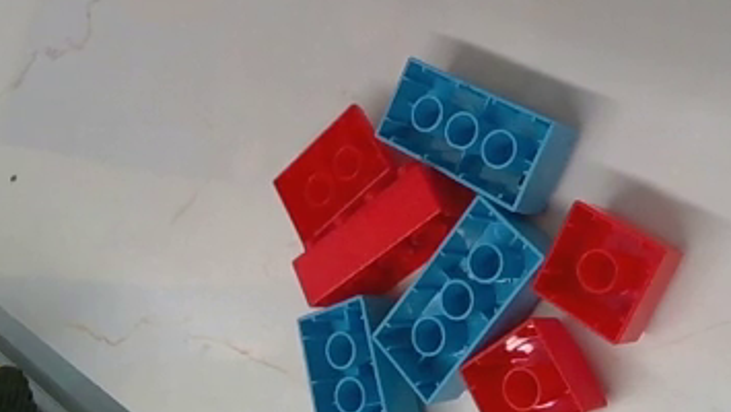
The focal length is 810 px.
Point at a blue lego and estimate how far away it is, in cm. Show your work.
Location: (497, 147)
Edges: (392, 102), (559, 177)
Apparent size = √((559 - 392)² + (177 - 102)²) = 183 px
Actual size ≈ 6.7 cm
Distance from the camera = focal length × actual size / apparent size = 810 × 6.7 / 183 = 29.7 cm
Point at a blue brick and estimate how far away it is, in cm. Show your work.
Location: (369, 410)
Edges: (313, 405), (408, 387)
Apparent size = √((408 - 313)² + (405 - 387)²) = 97 px
Actual size ≈ 3.5 cm
Distance from the camera = focal length × actual size / apparent size = 810 × 3.5 / 97 = 29.2 cm
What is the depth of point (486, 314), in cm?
26.5
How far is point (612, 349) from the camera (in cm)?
25.5
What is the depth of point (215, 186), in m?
0.367
